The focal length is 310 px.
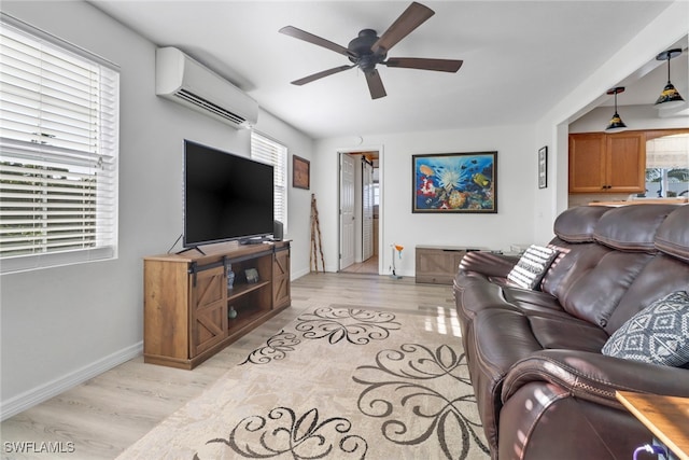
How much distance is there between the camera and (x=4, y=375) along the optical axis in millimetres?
1593

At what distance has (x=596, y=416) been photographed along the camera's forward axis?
721mm

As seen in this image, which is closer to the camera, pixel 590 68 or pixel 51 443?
pixel 51 443

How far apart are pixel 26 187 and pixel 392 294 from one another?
138 inches

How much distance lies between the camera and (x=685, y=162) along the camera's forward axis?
4121 millimetres

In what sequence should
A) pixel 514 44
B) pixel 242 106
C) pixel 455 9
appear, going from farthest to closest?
pixel 242 106 > pixel 514 44 > pixel 455 9

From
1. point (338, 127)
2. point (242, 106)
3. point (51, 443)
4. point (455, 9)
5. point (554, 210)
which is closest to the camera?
point (51, 443)

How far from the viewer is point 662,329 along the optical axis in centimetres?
93

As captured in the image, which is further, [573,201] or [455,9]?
[573,201]

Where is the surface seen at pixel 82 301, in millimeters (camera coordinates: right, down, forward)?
(-1643, 445, 1944)

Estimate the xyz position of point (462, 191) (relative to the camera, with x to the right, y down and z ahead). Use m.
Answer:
(1.90, -0.63, 5.01)

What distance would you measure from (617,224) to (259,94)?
133 inches

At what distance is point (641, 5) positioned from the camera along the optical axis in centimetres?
204

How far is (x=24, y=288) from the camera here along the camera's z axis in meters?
1.67

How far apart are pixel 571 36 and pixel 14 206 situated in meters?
3.82

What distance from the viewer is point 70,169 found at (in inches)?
75.4

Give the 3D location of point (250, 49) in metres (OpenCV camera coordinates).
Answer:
(-0.77, -1.48, 2.54)

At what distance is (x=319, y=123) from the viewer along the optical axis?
461 cm

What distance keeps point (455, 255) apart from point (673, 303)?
3.68m

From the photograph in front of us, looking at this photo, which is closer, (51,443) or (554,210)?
(51,443)

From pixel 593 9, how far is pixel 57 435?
3938 mm

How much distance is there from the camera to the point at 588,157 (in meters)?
4.30

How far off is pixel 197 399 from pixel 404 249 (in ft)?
13.3
